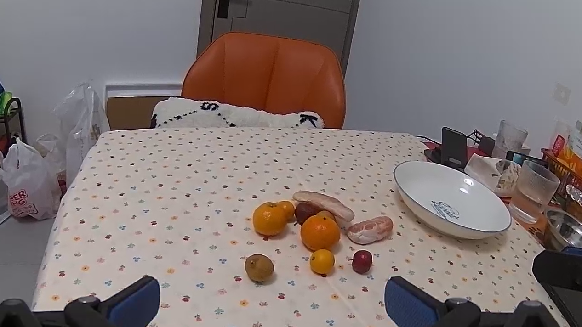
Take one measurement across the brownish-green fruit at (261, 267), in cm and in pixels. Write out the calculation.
True size ~ 2.7 cm
Endpoints: (244, 267), (273, 267)
Size in the image = 273 - 244 = 29 px
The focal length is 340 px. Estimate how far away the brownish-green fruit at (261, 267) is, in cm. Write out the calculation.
Distance = focal length * true size / size in the image = 340 * 2.7 / 29 = 31.7 cm
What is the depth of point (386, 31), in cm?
152.4
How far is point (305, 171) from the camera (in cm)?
54.1
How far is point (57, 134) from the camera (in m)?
1.577
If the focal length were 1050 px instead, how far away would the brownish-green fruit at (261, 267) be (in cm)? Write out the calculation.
Distance = focal length * true size / size in the image = 1050 * 2.7 / 29 = 97.8 cm
